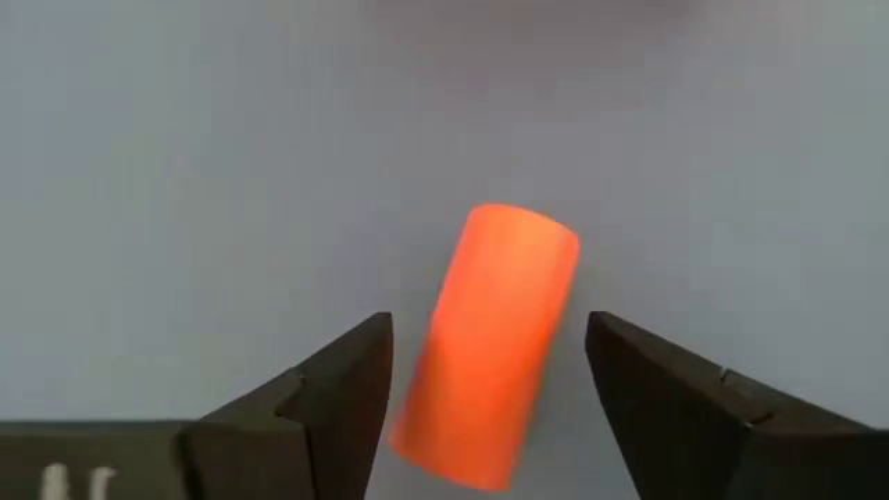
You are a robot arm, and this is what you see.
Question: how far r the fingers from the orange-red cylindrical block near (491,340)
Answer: 12 mm

